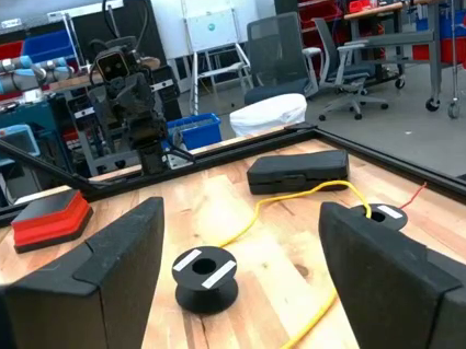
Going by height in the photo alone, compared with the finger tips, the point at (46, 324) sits lower.
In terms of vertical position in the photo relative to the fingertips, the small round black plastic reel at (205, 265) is further down.
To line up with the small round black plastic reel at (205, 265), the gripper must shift left.
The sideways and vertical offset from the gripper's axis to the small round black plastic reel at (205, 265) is 18 mm to the left and 189 mm down.
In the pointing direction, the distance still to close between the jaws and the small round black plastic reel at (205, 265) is 217 mm.
